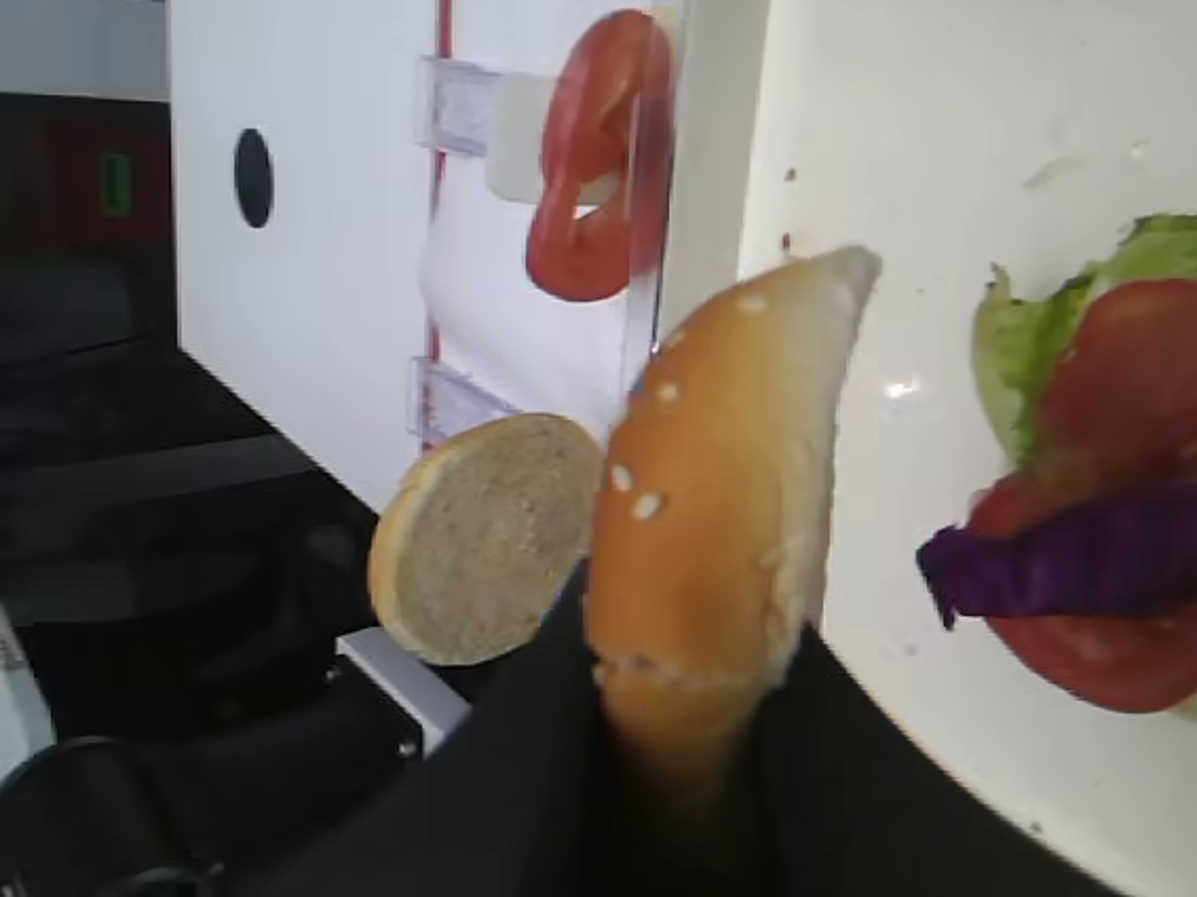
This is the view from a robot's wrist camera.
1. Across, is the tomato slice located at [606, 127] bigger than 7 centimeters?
No.
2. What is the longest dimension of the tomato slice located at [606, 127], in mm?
Probably 90 millimeters.
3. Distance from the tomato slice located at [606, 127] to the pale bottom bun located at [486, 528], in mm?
roughly 135 millimeters
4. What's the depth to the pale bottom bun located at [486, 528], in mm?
It's roughly 340 millimeters from the lens.
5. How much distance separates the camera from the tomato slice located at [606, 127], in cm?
Roughly 31.6 centimeters.
